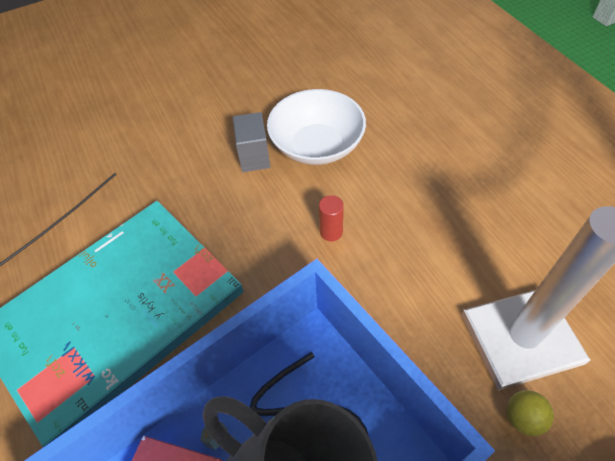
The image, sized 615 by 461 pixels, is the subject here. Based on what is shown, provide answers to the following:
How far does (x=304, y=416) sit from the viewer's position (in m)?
0.338

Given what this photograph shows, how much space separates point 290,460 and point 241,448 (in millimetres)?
60

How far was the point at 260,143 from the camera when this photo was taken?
0.565 m

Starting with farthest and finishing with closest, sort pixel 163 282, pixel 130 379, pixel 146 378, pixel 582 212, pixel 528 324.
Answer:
pixel 582 212 > pixel 163 282 > pixel 130 379 > pixel 528 324 > pixel 146 378

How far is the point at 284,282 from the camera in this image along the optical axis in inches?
16.97

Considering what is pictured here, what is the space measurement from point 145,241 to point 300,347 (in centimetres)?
19.8

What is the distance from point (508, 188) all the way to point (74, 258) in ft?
1.567

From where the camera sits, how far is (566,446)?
0.420 m

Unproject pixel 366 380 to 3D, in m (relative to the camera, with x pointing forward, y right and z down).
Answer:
(0.454, 0.053, 0.135)

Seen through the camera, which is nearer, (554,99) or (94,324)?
(94,324)

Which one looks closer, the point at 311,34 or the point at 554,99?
the point at 554,99

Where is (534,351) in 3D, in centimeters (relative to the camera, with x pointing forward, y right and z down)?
(45.0, 20.3, 10.8)

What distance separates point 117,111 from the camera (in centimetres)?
66.8

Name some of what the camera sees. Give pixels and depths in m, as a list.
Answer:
- block (251, 142): 0.561 m
- bowl (316, 126): 0.633 m
- ball (529, 413): 0.403 m
- mug (292, 433): 0.366 m

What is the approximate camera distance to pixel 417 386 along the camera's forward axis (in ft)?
1.250

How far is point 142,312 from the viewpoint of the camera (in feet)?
1.587

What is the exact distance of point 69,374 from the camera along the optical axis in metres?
0.453

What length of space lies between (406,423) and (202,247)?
0.854 feet
